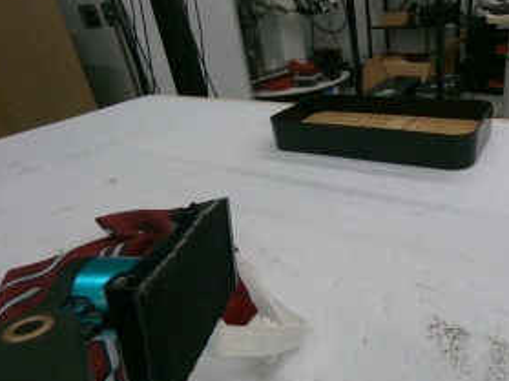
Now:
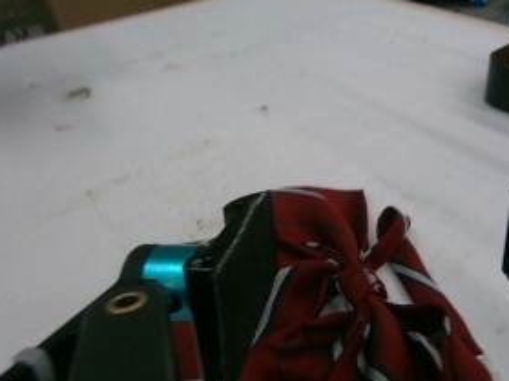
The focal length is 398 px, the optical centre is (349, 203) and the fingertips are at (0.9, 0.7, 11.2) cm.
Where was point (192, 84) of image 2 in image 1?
[50, 177]
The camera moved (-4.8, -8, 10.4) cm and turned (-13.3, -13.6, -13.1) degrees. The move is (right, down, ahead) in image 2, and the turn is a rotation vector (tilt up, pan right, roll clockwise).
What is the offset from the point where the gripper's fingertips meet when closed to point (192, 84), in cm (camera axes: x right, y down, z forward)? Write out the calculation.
In image 1: (50, 177)
Lens distortion: small
Corrected for the turn = (50, 177) rotated by (13.3, 13.6, 13.1) degrees = (187, 38)
Parallax in y = 38 − 84 = -46 px
Pixels from centre = 38 − 203 = -165 px
Depth = (focal length × move down − pixels from centre × move ahead) ÷ parallax = (398 × (-8) − (-165) × 10.4) ÷ (-46) = (-3184 − (-1716)) ÷ (-46) = -1468 ÷ (-46) = 31.9 cm
Right of the camera ≈ -12.7 cm
Down from the camera ≈ -9.7 cm
From the fingertips = (right, down, depth) − fingertips = (-12.7, -9.7, 31.9) − (0.9, 0.7, 11.2) = (-13.6, -10.4, 20.7) cm
Between the fingers? no
